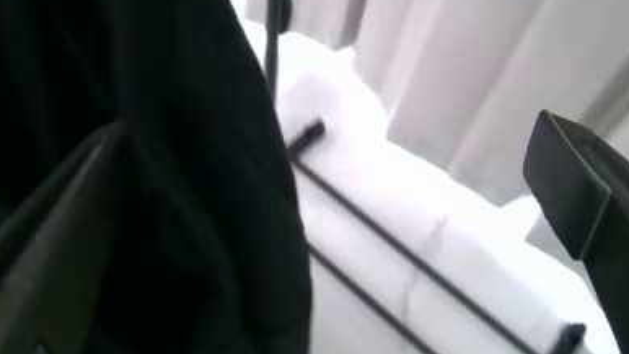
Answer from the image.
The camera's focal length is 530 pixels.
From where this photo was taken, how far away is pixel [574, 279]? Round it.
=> Approximately 120 cm.
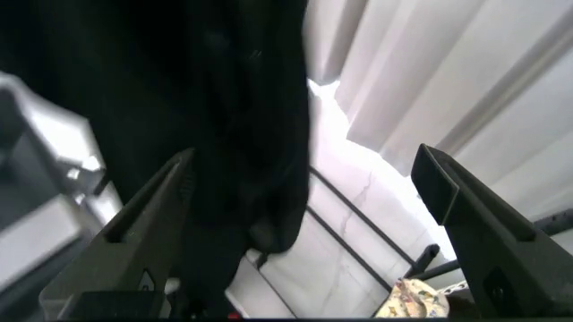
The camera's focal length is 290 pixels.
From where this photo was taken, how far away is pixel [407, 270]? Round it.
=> Approximately 109 cm.
